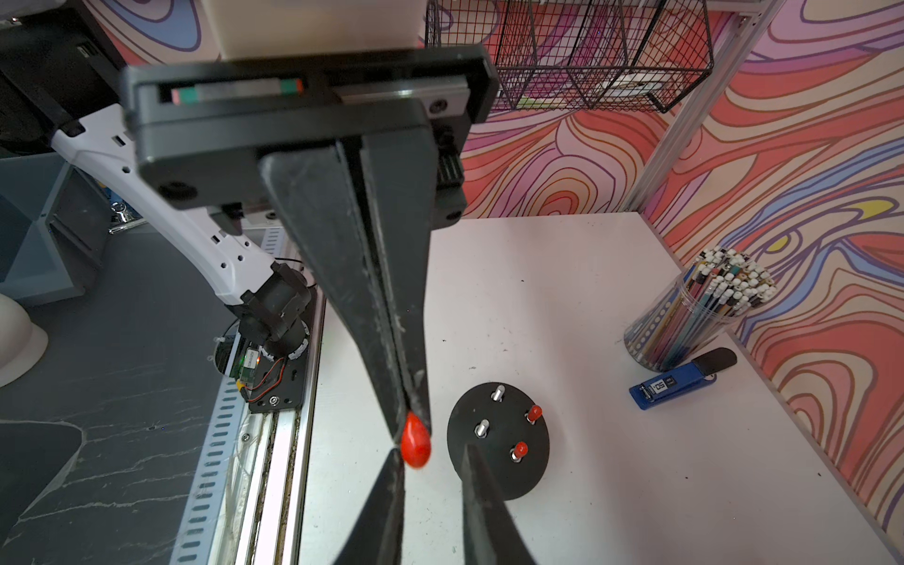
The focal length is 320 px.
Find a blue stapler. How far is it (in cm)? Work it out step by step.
Location: (689, 377)
Endpoints: (636, 402), (735, 355)
Size in pixels = sqrt((735 - 636)**2 + (402 - 355)**2) = 110 px
True size ~ 15.9 cm
Depth = focal length * true size / size in pixels = 320 * 15.9 / 110 = 46.3 cm
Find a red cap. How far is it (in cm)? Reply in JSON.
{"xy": [415, 438], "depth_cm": 8.9}
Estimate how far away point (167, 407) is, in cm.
43.4
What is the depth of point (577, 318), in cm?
56.9
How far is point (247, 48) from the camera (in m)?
0.082
